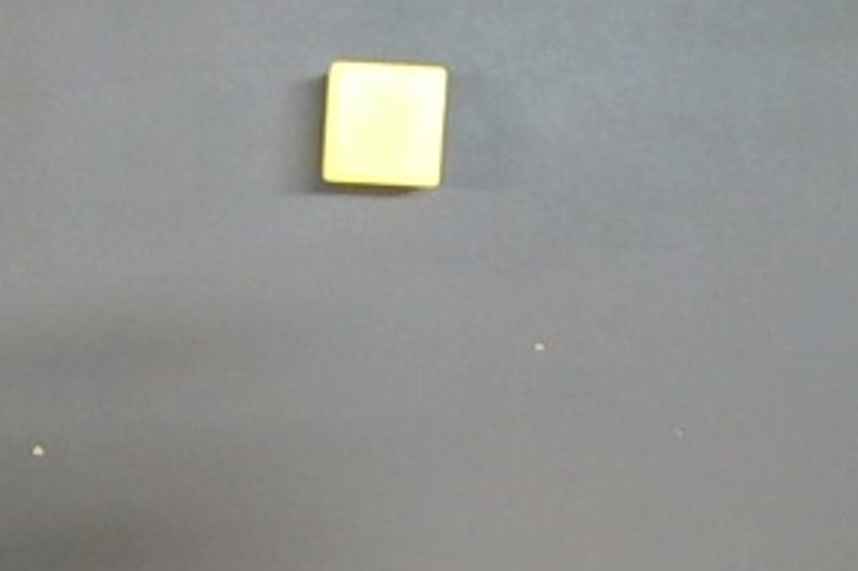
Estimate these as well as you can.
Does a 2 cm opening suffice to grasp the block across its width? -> no
